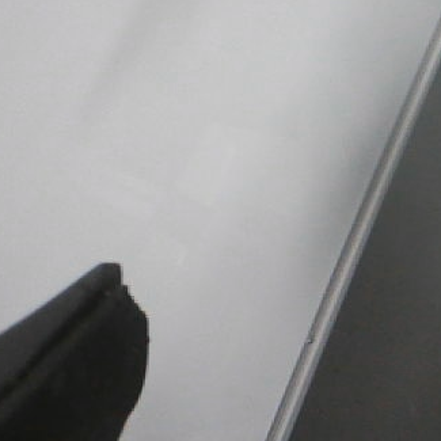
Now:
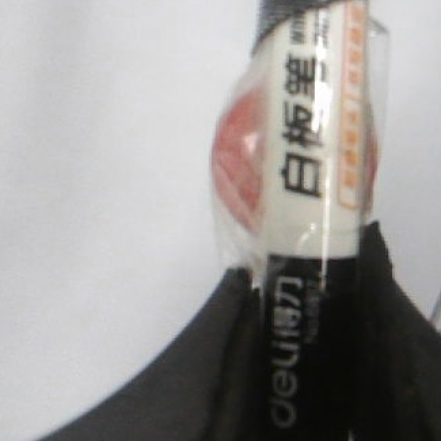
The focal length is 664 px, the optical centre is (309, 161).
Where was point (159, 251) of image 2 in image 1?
[34, 271]
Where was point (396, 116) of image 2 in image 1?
[264, 178]
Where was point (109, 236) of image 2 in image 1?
out of view
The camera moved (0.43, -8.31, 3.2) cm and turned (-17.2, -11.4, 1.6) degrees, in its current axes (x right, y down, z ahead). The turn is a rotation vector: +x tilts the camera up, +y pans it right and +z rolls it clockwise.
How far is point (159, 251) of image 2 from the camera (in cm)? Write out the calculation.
Same point in image 1: (34, 271)
Lens distortion: small
With the camera's turn undone = (34, 271) rotated by (17.2, 11.4, -1.6) degrees = (181, 74)
Parallax in y = 74 − 251 = -177 px
Pixels from centre = 74 − 161 = -87 px
Depth = (focal length × move down − pixels from centre × move ahead) ÷ parallax = (664 × (-8.31) − (-87) × 3.2) ÷ (-177) = (-5517.84 − (-278.4)) ÷ (-177) = -5239.44 ÷ (-177) = 29.6 cm
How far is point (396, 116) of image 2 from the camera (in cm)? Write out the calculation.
Same point in image 1: (264, 178)
Lens distortion: small
With the camera's turn undone = (264, 178) rotated by (17.2, 11.4, -1.6) degrees = (396, -28)
Parallax in y = -28 − 116 = -144 px
Pixels from centre = -28 − 161 = -189 px
Depth = (focal length × move down − pixels from centre × move ahead) ÷ parallax = (664 × (-8.31) − (-189) × 3.2) ÷ (-144) = (-5517.84 − (-604.8)) ÷ (-144) = -4913.04 ÷ (-144) = 34.1 cm
